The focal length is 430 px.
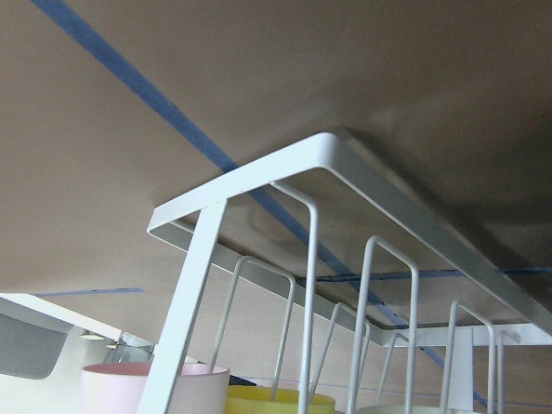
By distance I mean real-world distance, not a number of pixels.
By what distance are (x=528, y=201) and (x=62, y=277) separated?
38.2cm

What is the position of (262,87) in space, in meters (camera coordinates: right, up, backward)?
(-0.005, 0.040, -0.145)

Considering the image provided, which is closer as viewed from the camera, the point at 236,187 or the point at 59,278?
the point at 236,187

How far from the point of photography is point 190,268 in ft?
0.60

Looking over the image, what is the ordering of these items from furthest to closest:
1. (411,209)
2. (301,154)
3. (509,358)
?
(509,358)
(411,209)
(301,154)

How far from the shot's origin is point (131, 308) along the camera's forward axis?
18.14 inches

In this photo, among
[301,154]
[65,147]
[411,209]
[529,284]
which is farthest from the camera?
[529,284]

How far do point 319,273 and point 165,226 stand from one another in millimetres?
102

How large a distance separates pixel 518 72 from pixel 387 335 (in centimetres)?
27.2

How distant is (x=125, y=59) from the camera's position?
144mm

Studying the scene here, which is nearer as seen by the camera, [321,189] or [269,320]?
[321,189]

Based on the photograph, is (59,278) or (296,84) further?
(59,278)

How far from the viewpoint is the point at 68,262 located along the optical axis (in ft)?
1.17

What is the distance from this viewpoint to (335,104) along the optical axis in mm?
146

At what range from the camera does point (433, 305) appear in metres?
0.29

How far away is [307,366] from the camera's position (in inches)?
6.90

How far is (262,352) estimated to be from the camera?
530 mm

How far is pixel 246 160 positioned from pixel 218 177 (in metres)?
0.02

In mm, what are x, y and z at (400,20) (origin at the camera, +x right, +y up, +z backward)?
(33, 49, -114)

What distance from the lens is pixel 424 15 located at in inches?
4.41

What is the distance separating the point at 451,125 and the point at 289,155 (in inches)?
2.22

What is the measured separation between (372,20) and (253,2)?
0.03 metres

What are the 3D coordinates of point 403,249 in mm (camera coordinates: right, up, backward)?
(68, -23, -230)
